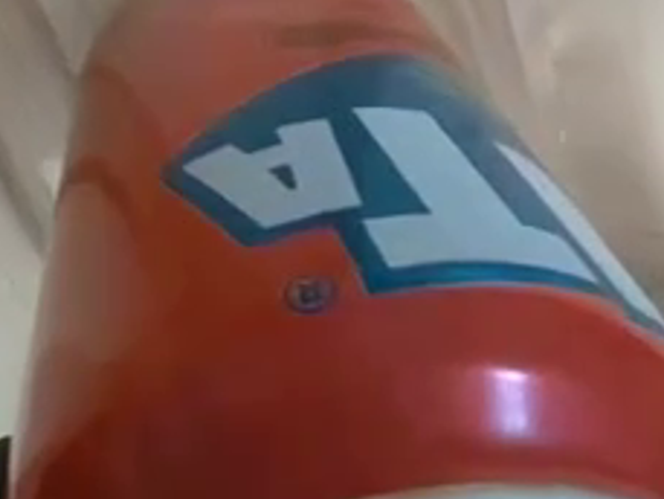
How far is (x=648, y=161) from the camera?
0.188 meters

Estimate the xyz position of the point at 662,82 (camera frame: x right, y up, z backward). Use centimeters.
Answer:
(6.0, 3.0, -17.9)

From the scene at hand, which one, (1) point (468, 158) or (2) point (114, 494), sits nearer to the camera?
(2) point (114, 494)

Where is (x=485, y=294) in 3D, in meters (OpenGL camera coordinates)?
(0.011, -0.003, -0.068)

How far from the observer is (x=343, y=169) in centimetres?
8.3

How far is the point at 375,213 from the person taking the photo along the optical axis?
7.6cm

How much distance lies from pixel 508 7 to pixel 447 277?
0.109 meters

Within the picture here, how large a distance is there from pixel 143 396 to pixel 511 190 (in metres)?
0.038

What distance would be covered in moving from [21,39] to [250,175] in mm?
89

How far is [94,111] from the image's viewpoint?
12.3 cm

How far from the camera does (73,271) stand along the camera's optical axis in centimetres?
8.9

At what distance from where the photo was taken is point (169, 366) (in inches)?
2.65

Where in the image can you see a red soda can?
(363, 427)

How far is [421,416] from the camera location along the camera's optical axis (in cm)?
6.2

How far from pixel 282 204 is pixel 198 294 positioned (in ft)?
0.038

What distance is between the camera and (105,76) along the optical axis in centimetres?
12.9

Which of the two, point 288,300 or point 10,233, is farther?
point 10,233

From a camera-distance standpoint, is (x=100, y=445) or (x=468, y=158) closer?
(x=100, y=445)
